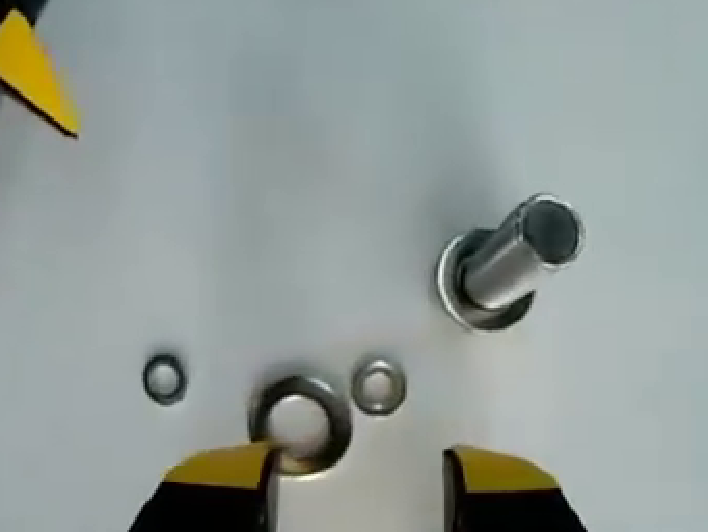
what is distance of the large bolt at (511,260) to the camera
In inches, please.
Close to 3.9 inches.
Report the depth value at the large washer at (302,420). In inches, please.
The depth is 5.7 inches.
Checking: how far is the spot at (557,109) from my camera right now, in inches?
It's about 7.0 inches away.
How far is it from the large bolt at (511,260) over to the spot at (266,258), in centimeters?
About 9.2 centimeters, straight-line.
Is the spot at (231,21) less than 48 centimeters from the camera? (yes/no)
yes
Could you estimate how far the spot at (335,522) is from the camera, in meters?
Looks like 0.135 meters.
